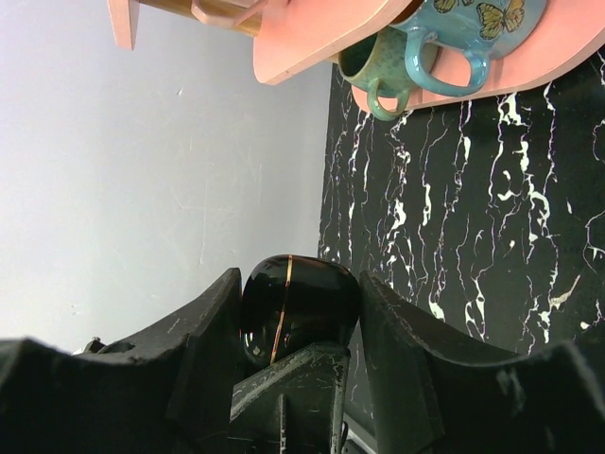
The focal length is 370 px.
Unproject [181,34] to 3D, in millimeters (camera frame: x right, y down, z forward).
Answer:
(-221, -346, 647)

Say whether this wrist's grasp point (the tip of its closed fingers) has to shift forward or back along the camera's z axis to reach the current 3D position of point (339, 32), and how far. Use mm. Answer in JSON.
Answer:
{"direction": "forward", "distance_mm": 138}

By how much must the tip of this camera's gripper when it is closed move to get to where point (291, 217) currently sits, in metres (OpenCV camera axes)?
(-0.027, -0.047, 0.595)

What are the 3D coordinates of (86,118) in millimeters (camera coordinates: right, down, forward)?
(-356, -182, 593)

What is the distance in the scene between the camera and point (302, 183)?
0.753 meters

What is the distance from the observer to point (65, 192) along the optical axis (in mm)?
585

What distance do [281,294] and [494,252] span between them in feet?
1.012

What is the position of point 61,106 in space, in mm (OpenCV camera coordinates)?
(-386, -197, 579)

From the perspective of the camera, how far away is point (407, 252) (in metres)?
0.485

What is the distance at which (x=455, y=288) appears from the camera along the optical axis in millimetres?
408

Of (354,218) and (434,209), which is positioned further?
(354,218)

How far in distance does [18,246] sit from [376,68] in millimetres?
578

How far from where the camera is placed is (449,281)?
41.8 cm

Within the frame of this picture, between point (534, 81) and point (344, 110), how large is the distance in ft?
1.255

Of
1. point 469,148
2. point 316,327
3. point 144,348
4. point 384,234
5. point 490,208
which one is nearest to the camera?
point 144,348

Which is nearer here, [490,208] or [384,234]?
[490,208]

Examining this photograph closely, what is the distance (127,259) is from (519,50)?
0.614 m

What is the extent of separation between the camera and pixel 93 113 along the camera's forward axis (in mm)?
597

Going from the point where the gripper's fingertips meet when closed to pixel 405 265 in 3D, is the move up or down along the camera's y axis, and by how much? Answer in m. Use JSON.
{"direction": "down", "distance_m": 0.026}

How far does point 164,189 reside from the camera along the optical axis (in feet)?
2.118

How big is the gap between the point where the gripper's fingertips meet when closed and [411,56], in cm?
24.1

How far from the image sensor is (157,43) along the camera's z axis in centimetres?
63.2

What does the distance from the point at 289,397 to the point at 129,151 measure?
59.5cm

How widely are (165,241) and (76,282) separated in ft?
0.499

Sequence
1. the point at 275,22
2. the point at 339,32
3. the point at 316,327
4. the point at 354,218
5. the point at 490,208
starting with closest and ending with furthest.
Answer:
the point at 316,327 → the point at 339,32 → the point at 490,208 → the point at 275,22 → the point at 354,218

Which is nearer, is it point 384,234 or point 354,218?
point 384,234

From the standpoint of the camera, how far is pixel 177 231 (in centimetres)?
65.7
